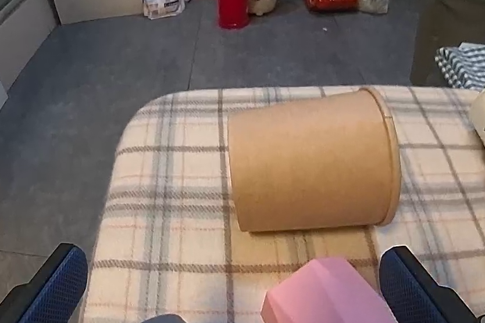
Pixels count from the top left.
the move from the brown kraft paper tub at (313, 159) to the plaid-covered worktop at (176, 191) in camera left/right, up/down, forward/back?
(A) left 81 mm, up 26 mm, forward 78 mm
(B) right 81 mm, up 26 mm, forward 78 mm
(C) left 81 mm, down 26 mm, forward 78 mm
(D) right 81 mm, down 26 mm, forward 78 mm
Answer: C
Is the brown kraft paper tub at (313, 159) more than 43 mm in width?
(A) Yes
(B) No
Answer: A
